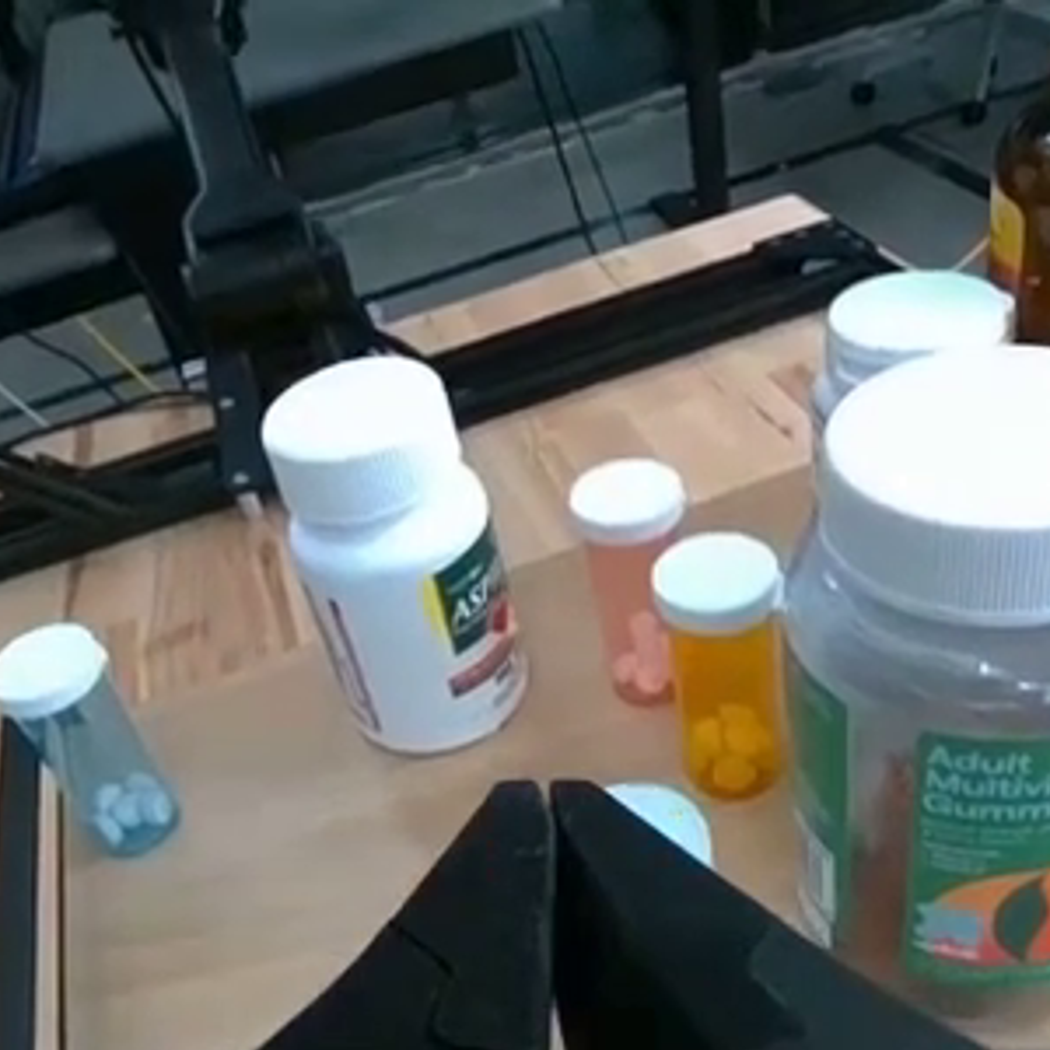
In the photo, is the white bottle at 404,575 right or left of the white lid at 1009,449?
Left.

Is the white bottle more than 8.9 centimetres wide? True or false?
False.

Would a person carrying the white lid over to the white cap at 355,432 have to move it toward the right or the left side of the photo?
Left.

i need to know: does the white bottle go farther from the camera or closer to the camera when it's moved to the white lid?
Closer.

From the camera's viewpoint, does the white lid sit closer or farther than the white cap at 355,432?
Closer.

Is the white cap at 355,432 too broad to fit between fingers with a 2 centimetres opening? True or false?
True.

